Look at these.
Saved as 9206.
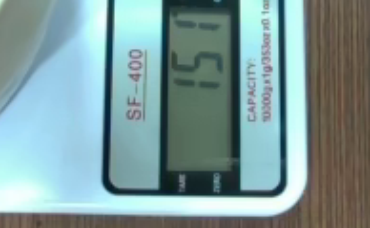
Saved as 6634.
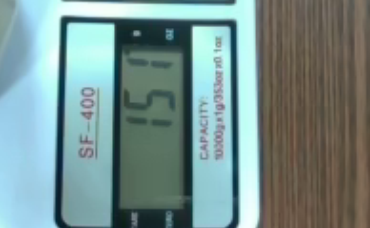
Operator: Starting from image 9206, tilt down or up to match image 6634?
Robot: Up.
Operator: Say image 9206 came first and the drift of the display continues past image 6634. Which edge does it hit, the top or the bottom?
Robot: The bottom.
